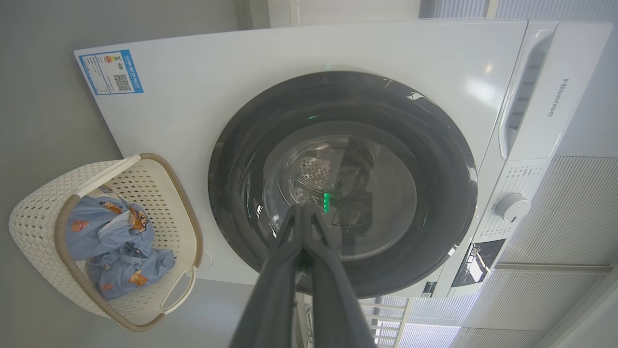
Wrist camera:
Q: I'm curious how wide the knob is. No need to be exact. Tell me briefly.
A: Around 5 centimeters across.
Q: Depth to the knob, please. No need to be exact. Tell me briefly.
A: About 39 centimeters from the camera.
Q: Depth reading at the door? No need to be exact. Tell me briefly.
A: It's roughly 42 centimeters from the lens.
